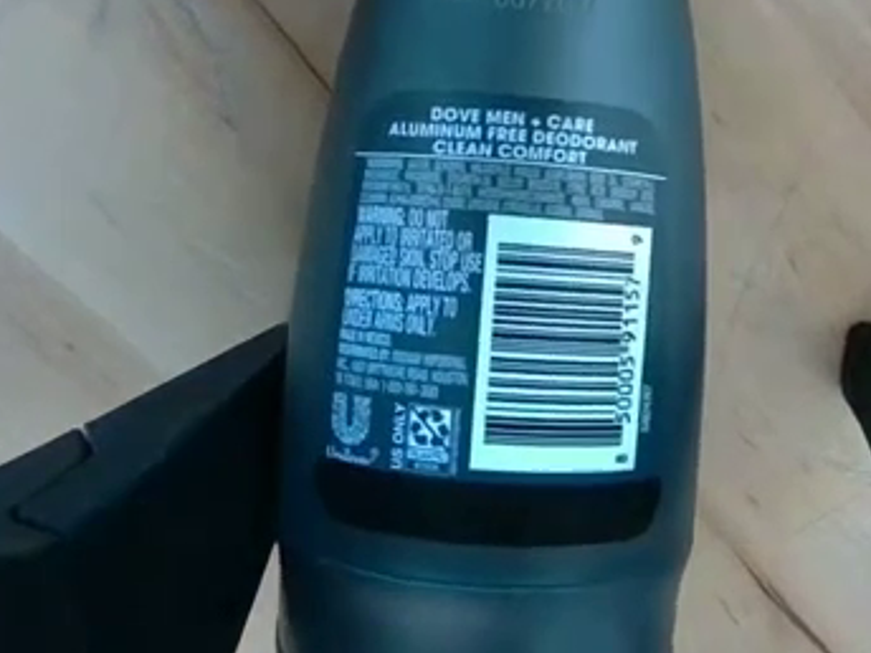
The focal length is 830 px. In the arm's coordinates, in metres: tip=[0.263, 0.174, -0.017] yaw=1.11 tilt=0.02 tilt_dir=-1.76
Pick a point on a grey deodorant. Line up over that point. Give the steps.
Grey deodorant: pixel (510, 284)
Spot straight below the gripper: (607, 371)
Offset right in the picture ~ -0.011 m
Offset up in the picture ~ 0.027 m
Picture right, in the arm's axes = (cos(yaw), sin(yaw)) = (cos(1.11), sin(1.11)) = (0.445, 0.896)
Picture up, in the arm's axes = (-sin(yaw), cos(yaw)) = (-0.896, 0.445)
Move = offset right * picture right + offset up * picture up = -0.011 * (0.445, 0.896) + 0.027 * (-0.896, 0.445) = (-0.029, 0.002) m
Goal = tip + move = (0.263, 0.174) + (-0.029, 0.002) = (0.234, 0.176) m
Length of the move = sqrt((-0.029)**2 + 0.002**2) = 0.029 m
Already lined up (within 0.02 m)? 0.029 >= 0.02, so no
